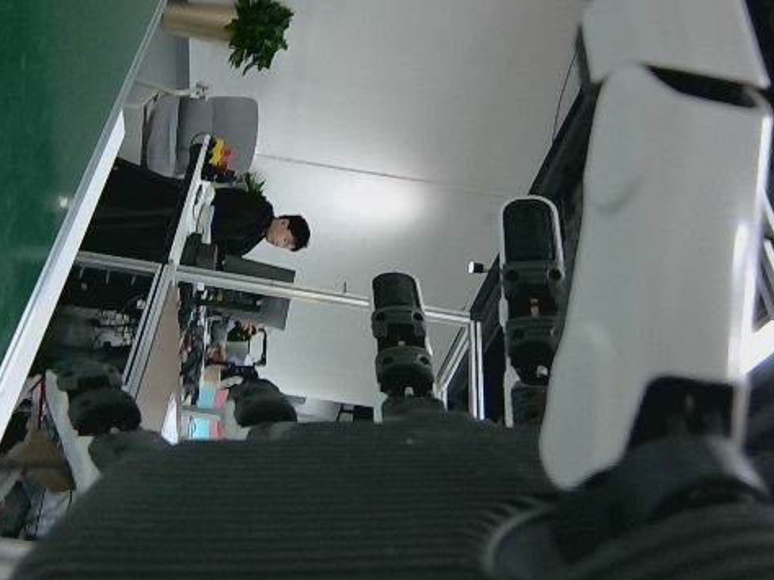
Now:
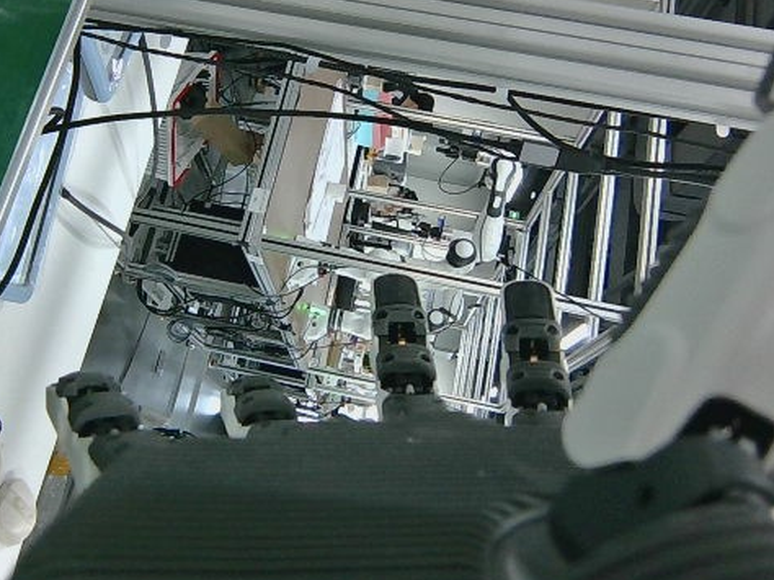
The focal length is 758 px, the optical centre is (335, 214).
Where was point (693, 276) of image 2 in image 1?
on the gripper
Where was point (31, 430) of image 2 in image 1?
out of view
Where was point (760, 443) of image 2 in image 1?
on the gripper
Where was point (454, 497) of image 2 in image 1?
on the gripper
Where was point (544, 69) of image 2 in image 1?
out of view
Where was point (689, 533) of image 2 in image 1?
on the gripper
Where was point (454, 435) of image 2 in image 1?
on the gripper
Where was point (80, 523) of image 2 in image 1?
on the gripper
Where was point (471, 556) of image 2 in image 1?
on the gripper
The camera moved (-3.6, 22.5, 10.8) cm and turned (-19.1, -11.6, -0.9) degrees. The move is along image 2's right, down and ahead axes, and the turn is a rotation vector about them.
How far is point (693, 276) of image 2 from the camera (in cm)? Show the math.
Match in image 1: it moves with the camera, so can't triangulate
Depth by eye ≈ 8.6 cm
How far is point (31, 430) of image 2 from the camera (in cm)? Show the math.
Match in image 1: out of view, so can't triangulate
Depth by eye ≈ 100.2 cm
